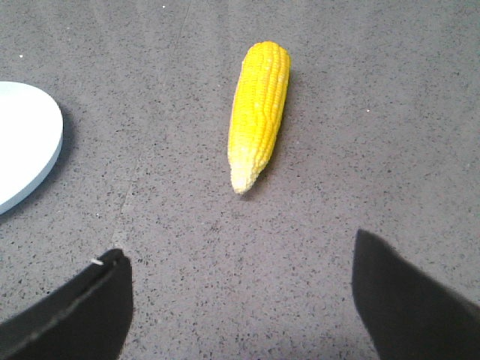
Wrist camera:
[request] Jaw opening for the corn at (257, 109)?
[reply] 4.6 centimetres
